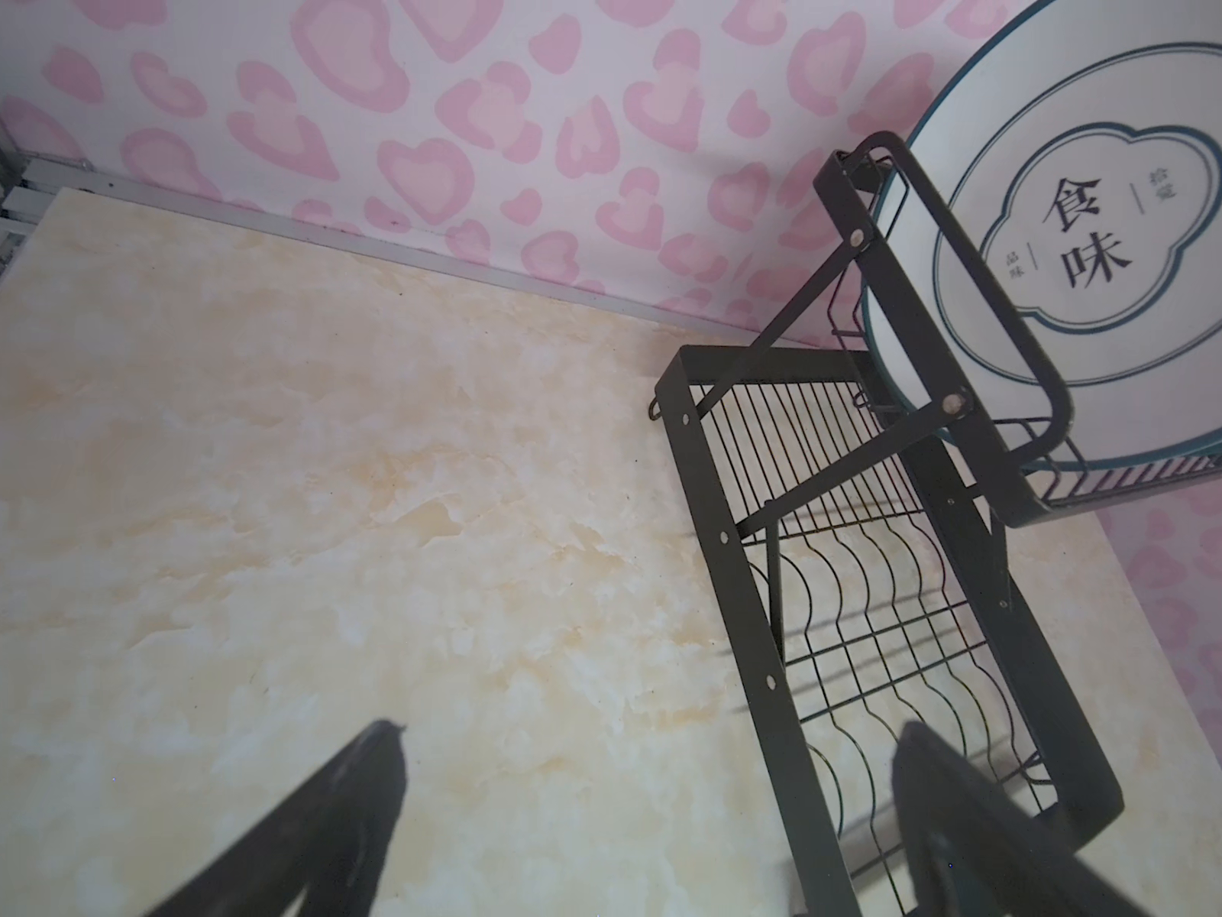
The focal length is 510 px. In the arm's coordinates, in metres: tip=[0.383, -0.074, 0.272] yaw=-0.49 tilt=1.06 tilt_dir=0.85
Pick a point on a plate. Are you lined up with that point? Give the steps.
Plate: pixel (1153, 150)
Where the gripper would land if lowered straight down: (466, 785)
Error right in the image ≈ 0.238 m
Error up in the image ≈ 0.236 m
Image right, in the arm's axes = (cos(yaw), sin(yaw)) = (cos(-0.49), sin(-0.49)) = (0.882, -0.471)
Image up, in the arm's axes = (-sin(yaw), cos(yaw)) = (0.471, 0.882)
Move = error right * image right + error up * image up = 0.238 * (0.882, -0.471) + 0.236 * (0.471, 0.882) = (0.321, 0.096) m
New position = tip + move = (0.383, -0.074) + (0.321, 0.096) = (0.704, 0.022) m
Distance to move = sqrt(0.321^2 + 0.096^2) = 0.335 m
Lined up (within 0.02 m)? 0.335 >= 0.02, so no
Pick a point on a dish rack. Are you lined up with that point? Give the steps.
Dish rack: pixel (884, 632)
Where the gripper would land if lowered straight down: (466, 785)
Error right in the image ≈ 0.333 m
Error up in the image ≈ 0.106 m
Image right, in the arm's axes = (cos(yaw), sin(yaw)) = (cos(-0.49), sin(-0.49)) = (0.882, -0.471)
Image up, in the arm's axes = (-sin(yaw), cos(yaw)) = (0.471, 0.882)
Move = error right * image right + error up * image up = 0.333 * (0.882, -0.471) + 0.106 * (0.471, 0.882) = (0.344, -0.063) m
New position = tip + move = (0.383, -0.074) + (0.344, -0.063) = (0.727, -0.137) m
Distance to move = sqrt(0.344^2 + (-0.063)^2) = 0.350 m
Lined up (within 0.02 m)? 0.350 >= 0.02, so no
